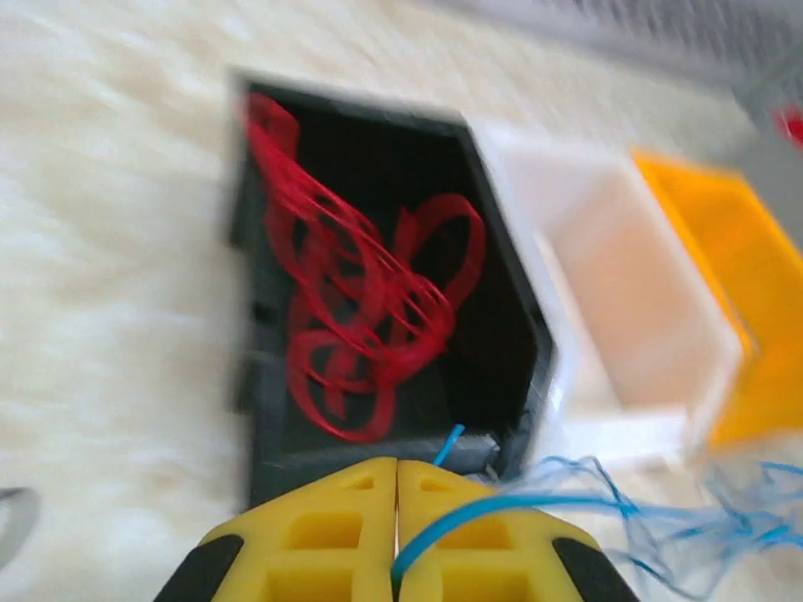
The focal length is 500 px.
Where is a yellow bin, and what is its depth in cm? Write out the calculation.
Pixel: (750, 266)
Edge pixels: (708, 170), (777, 432)
Size in the image = sqrt((777 - 708)^2 + (432 - 170)^2) = 271 px
Actual size: about 18.1 cm
Depth = focal length * actual size / size in the image = 500 * 18.1 / 271 = 33.4 cm
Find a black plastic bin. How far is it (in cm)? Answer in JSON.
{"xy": [383, 157], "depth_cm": 26.2}
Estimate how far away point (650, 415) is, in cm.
24.8
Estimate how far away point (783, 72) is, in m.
0.663
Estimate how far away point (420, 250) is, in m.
0.278
